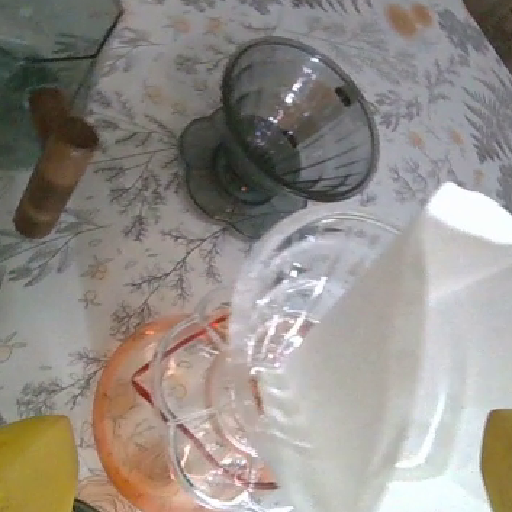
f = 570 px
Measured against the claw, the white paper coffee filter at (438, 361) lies right.
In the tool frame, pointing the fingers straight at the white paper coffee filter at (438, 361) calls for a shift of 5.8 centimetres to the right and 5.8 centimetres down.
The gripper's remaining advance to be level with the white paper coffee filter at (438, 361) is 9.2 centimetres.
